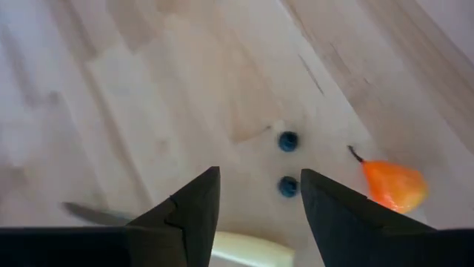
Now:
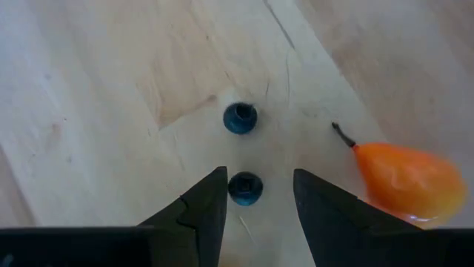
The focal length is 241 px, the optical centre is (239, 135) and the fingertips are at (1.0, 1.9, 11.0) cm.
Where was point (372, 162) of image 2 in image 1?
[372, 172]
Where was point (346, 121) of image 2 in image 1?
[357, 144]
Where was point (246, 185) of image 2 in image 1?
[290, 184]
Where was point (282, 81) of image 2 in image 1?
[315, 117]
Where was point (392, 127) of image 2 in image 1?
[389, 149]
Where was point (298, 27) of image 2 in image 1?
[327, 81]
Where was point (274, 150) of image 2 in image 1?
[309, 162]
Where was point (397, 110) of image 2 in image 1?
[392, 138]
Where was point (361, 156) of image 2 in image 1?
[366, 168]
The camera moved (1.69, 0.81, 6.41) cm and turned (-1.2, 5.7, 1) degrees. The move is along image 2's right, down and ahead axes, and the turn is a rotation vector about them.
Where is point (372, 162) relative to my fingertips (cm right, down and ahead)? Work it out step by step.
Same point in image 1: (372, 172)
Lens distortion: small
Without the rotation = (372, 172) rotated by (1.2, -5.7, -1) degrees = (342, 163)
Shift in x = 342 - 372 = -30 px
Pixels from centre = 342 - 239 = 103 px
Depth = (focal length · move right - pixels from centre · move ahead) / shift = (241 · 1.69 - 103 · 6.41) / (-30) = (407.29 - 660.23) / (-30) = -252.94 / (-30) = 8.4 cm
Right of the camera = (x - centre x) · depth / focal length = (372 - 239) · 8.4 / 241 = 4.6 cm
Down from the camera = (y - centre y) · depth / focal length = (162 - 135) · 8.4 / 241 = 0.9 cm
Offset = (right, down, depth) - fingertips = (4.6, 0.9, 8.4) - (1.0, 1.9, 11.0) = (3.6, -1.0, -2.6) cm
Is that point where the fingertips would close? maybe
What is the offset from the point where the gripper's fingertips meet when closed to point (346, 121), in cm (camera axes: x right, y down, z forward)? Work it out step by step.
Same point in image 1: (357, 144)
Lens distortion: small
Without the rotation = (357, 144) rotated by (1.2, -5.7, -1) degrees = (329, 137)
Shift in x = 329 - 346 = -17 px
Pixels from centre = 329 - 239 = 90 px
Depth = (focal length · move right - pixels from centre · move ahead) / shift = (241 · 1.69 - 90 · 6.41) / (-17) = (407.29 - 576.9) / (-17) = -169.61 / (-17) = 10.0 cm
Right of the camera = (x - centre x) · depth / focal length = (346 - 239) · 10.0 / 241 = 4.4 cm
Down from the camera = (y - centre y) · depth / focal length = (121 - 135) · 10.0 / 241 = -0.6 cm
Offset = (right, down, depth) - fingertips = (4.4, -0.6, 10.0) - (1.0, 1.9, 11.0) = (3.4, -2.5, -1.0) cm
Is that point where the fingertips would close? no
